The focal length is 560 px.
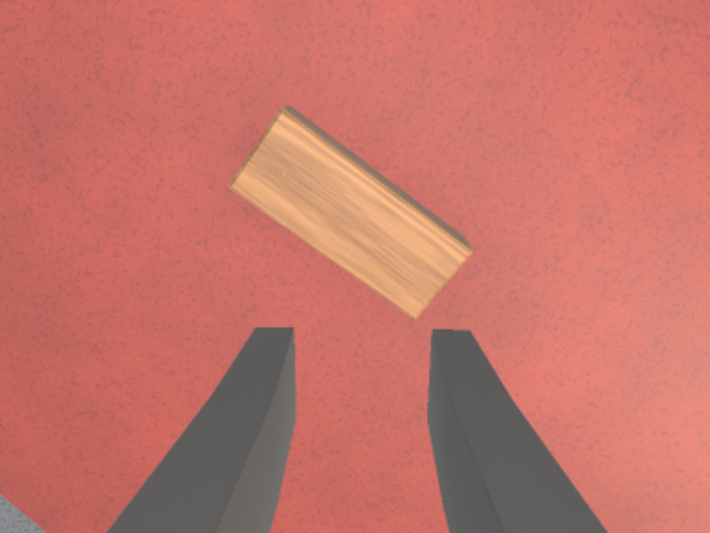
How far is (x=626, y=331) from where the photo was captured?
0.844 ft

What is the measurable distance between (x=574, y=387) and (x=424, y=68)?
164mm

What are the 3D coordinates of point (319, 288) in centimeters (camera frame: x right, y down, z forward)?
(-1.6, 1.0, 25.8)

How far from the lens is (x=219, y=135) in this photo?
0.238 metres

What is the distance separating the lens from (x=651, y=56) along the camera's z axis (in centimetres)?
21.9

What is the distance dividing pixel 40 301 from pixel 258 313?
0.103 metres

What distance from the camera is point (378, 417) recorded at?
0.279m

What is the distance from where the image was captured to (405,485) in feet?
0.954

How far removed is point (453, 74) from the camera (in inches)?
8.87

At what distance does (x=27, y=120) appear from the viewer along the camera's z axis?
0.241m

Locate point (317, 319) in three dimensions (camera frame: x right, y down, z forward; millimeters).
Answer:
(-18, 25, 263)

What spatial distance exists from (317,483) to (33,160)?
205 mm

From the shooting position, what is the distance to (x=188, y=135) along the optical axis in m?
0.239
